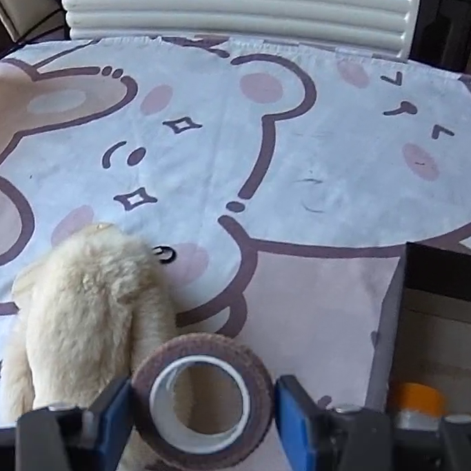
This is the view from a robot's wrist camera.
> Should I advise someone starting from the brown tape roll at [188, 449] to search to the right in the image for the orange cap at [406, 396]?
Yes.
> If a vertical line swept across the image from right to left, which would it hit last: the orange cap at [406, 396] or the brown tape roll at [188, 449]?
The brown tape roll.
